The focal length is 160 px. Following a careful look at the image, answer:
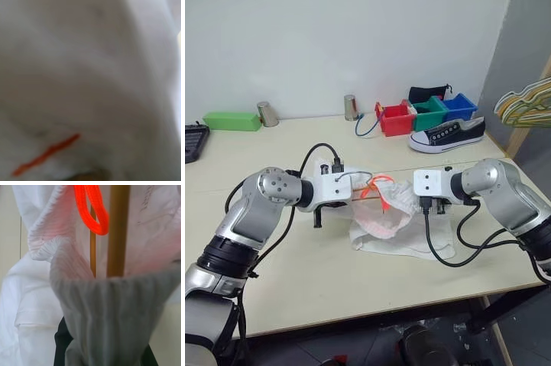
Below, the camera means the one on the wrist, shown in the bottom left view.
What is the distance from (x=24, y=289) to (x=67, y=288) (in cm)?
12.9

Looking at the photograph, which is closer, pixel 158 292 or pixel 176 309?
pixel 158 292

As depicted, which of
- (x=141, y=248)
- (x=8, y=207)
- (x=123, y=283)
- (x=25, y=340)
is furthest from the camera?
(x=8, y=207)

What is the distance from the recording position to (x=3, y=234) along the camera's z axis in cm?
28.7

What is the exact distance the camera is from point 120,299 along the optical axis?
0.06 m

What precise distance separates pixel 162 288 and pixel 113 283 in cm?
3.3

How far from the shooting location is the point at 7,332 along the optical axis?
18.7 centimetres

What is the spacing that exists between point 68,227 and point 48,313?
9.2 cm

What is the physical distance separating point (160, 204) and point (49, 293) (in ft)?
0.43

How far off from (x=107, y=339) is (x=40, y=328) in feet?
0.37

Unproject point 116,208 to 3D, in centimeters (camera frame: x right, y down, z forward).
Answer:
(1.2, -3.2, 7.4)

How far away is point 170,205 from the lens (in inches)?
4.95

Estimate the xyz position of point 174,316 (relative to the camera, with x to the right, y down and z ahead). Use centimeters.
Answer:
(7.5, 3.7, 14.0)

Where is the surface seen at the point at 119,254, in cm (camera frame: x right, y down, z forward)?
(1.5, -1.1, 7.9)

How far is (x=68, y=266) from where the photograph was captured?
86mm

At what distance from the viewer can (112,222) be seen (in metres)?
0.07

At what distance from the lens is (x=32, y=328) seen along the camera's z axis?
15.3cm

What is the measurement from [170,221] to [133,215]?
0.03 m

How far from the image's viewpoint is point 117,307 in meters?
0.06

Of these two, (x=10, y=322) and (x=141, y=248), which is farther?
(x=10, y=322)

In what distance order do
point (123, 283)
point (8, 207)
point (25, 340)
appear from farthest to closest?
point (8, 207)
point (25, 340)
point (123, 283)

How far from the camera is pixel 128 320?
61 mm

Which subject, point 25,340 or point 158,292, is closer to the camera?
point 158,292
